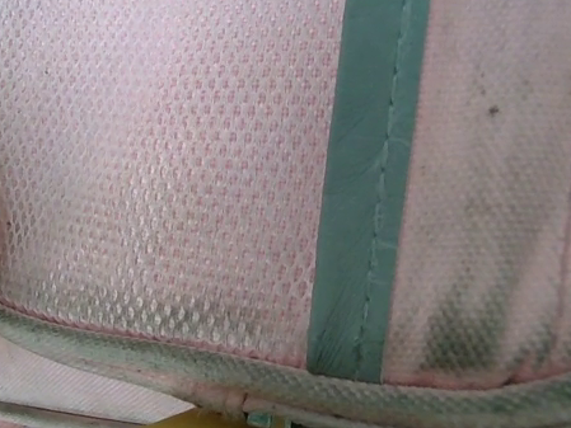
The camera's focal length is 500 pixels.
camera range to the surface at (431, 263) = 2.4 inches.
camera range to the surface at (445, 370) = 2.4 inches.
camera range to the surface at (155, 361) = 2.9 inches.
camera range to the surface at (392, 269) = 2.5 inches.
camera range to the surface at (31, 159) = 3.5 inches.
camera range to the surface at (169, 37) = 3.3 inches.
